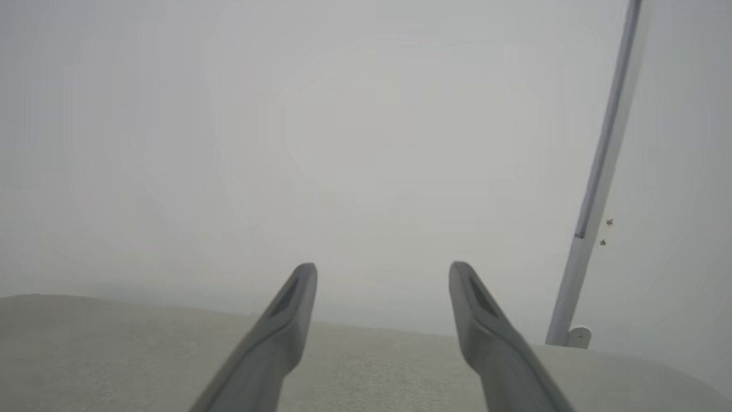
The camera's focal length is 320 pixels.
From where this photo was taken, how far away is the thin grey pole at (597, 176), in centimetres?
It's roughly 51.3 cm from the lens.
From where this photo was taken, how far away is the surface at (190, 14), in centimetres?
It's roughly 49.8 cm from the lens.
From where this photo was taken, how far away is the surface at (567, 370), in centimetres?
It's roughly 37.2 cm from the lens.
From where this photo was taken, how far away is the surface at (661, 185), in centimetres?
It's roughly 52.1 cm from the lens.
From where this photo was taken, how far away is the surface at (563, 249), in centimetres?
It's roughly 53.7 cm from the lens.
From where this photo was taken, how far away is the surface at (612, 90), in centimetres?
It's roughly 46.9 cm from the lens.
